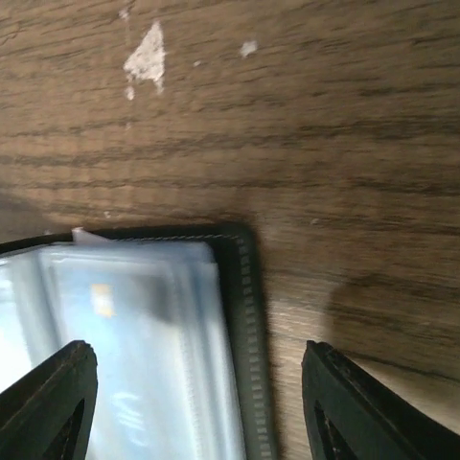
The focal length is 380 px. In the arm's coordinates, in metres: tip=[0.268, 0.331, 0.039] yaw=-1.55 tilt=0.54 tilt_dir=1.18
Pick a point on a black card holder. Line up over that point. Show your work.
Black card holder: pixel (232, 241)
Where the gripper would land: (236, 326)
Gap right in the image ~ -0.001 m
Gap up in the image ~ 0.027 m
Image right, in the arm's axes = (cos(yaw), sin(yaw)) = (cos(-1.55), sin(-1.55)) = (0.021, -1.000)
Image up, in the arm's axes = (-sin(yaw), cos(yaw)) = (1.000, 0.021)
Move = gap right * image right + gap up * image up = -0.001 * (0.021, -1.000) + 0.027 * (1.000, 0.021) = (0.027, 0.002) m
Goal = tip + move = (0.268, 0.331) + (0.027, 0.002) = (0.295, 0.333) m
Length of the move = sqrt(0.027**2 + 0.002**2) = 0.027 m
Lined up already (within 0.02 m)? 0.027 >= 0.02, so no
